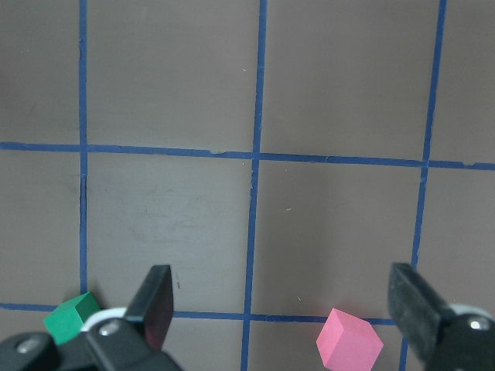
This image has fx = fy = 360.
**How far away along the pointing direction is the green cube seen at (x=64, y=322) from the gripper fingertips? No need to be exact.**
Approx. 27 centimetres

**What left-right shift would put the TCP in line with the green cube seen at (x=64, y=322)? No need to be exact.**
Left by 26 centimetres

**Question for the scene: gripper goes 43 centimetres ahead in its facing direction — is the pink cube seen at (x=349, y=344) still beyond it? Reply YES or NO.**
NO

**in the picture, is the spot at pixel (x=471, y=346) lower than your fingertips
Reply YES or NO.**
YES

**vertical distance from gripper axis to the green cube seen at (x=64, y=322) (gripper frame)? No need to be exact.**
Down by 20 centimetres

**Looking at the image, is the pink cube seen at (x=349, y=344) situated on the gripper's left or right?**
Right

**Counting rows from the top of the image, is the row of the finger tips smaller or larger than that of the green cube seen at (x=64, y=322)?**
Smaller

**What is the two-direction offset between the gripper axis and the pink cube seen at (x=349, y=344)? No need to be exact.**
Right by 11 centimetres, down by 23 centimetres

